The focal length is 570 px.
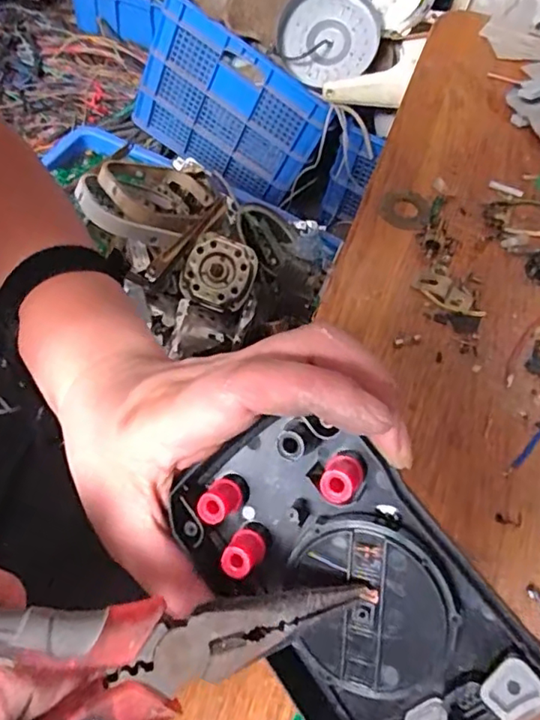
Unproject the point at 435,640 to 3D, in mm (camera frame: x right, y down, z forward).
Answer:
(52, 86, 197)

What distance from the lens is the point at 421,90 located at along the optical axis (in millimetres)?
538

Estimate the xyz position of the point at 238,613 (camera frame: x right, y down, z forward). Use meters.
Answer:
(-0.010, 0.073, 0.182)

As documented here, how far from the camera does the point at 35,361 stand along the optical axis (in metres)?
0.273

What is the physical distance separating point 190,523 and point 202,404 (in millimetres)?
55

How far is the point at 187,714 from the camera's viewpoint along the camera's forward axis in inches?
11.62

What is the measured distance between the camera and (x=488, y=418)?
387 mm

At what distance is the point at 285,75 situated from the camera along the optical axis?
99.8 centimetres

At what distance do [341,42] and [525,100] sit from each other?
0.591m

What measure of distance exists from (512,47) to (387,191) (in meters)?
0.289

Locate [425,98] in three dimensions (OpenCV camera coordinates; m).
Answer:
(0.152, -0.260, 0.530)

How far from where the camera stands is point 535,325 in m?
0.422

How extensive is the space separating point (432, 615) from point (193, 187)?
2.459 feet

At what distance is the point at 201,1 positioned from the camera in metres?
0.988

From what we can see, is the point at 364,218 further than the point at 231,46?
No

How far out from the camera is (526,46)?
0.586 meters

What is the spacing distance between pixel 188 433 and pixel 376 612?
8.5 cm

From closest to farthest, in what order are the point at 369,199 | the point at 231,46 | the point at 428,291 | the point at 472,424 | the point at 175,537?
the point at 175,537 → the point at 472,424 → the point at 428,291 → the point at 369,199 → the point at 231,46

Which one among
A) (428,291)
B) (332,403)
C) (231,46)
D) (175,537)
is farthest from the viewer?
(231,46)

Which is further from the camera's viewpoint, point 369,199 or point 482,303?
point 369,199

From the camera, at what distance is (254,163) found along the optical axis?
3.899 feet

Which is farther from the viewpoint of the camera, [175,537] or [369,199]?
[369,199]

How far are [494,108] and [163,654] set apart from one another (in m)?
0.547
